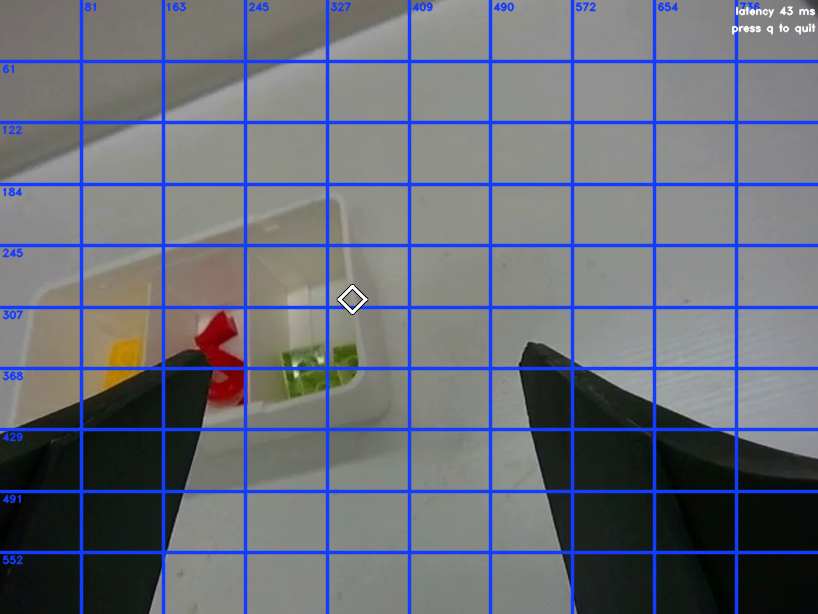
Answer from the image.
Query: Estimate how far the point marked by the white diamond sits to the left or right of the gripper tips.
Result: Best guess: 13 mm to the left.
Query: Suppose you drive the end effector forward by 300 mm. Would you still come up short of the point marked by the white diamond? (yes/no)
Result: No.
